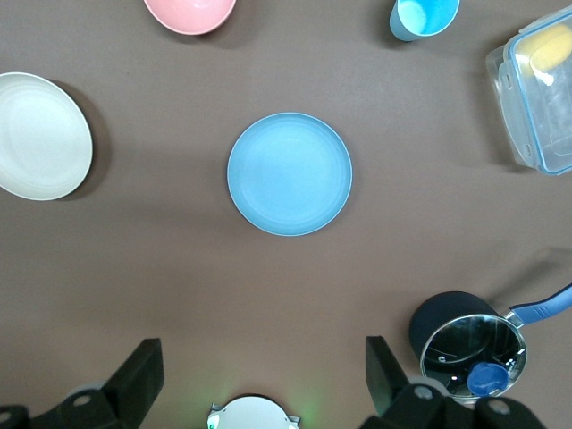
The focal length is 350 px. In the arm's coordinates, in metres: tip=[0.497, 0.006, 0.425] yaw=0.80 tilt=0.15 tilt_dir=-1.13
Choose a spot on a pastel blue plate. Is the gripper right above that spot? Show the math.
Pastel blue plate: pixel (290, 173)
Where the gripper would land: (292, 185)
Error right in the picture ≈ -0.004 m
Error up in the picture ≈ 0.020 m
Picture right, in the arm's axes = (cos(yaw), sin(yaw)) = (cos(0.80), sin(0.80)) = (0.697, 0.717)
Picture up, in the arm's axes = (-sin(yaw), cos(yaw)) = (-0.717, 0.697)
Move = error right × picture right + error up × picture up = -0.004 × (0.697, 0.717) + 0.020 × (-0.717, 0.697) = (-0.017, 0.011) m
New position = tip + move = (0.497, 0.006) + (-0.017, 0.011) = (0.480, 0.017) m
Distance to move = √((-0.017)² + 0.011²) = 0.02025 m
Lined up (within 0.02 m)? 0.02025 ≥ 0.02, so no
